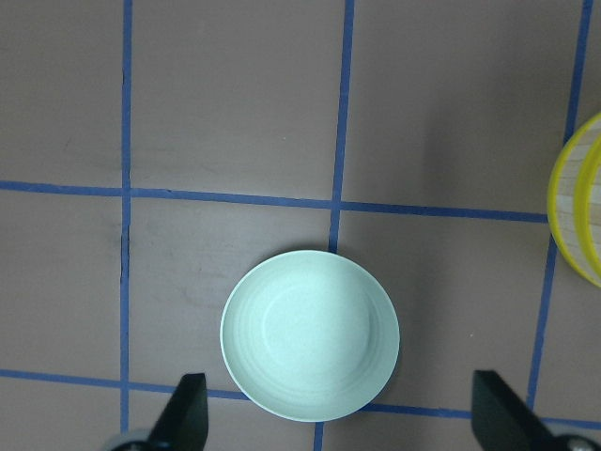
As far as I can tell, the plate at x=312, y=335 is 50.5 centimetres from the camera.
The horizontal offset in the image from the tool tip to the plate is 0.4 centimetres to the left.
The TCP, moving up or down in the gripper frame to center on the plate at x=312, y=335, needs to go 10.7 centimetres down.
